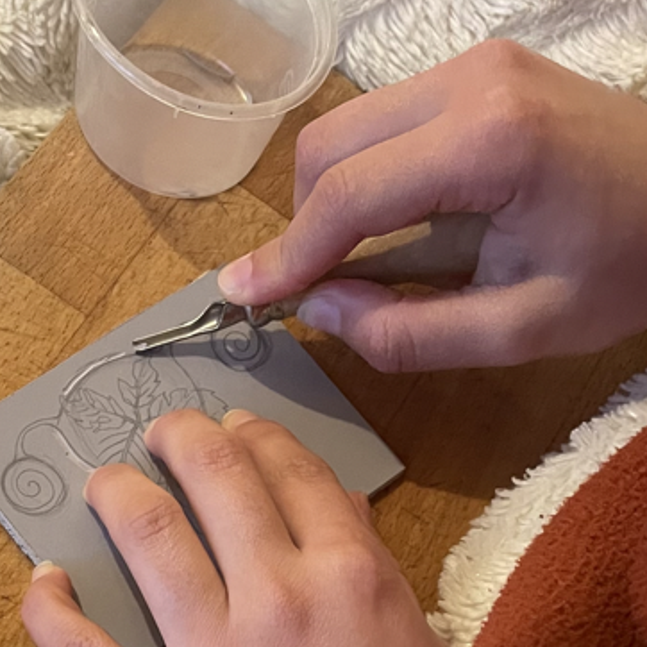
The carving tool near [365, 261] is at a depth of 38.8 cm.
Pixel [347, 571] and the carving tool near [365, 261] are 9.1 cm apart.
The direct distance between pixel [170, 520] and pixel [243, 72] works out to 16.2 cm.
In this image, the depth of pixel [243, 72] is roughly 44.2 cm.
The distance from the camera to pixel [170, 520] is 37.3 cm.
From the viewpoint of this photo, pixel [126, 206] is 42.3 cm away.
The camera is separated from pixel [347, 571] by 36.7 cm.
